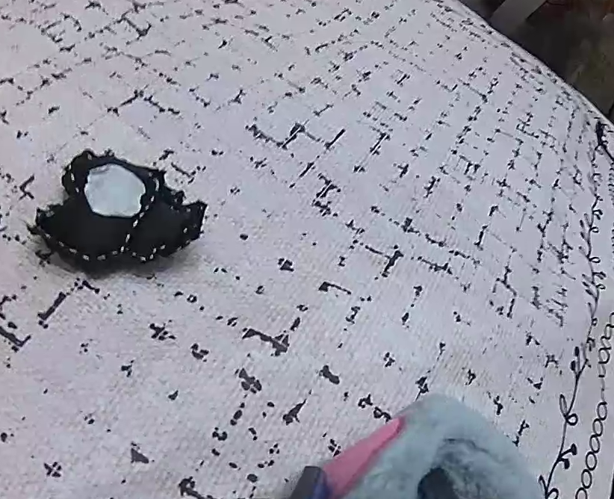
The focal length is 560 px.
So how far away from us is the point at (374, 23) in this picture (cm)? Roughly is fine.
43 centimetres
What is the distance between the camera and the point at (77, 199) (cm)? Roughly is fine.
20 centimetres
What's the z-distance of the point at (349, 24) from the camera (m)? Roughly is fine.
0.41 metres
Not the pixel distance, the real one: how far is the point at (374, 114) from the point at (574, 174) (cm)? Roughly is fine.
19 centimetres
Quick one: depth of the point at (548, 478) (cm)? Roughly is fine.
23 centimetres
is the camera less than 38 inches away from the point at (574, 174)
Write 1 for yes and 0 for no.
1
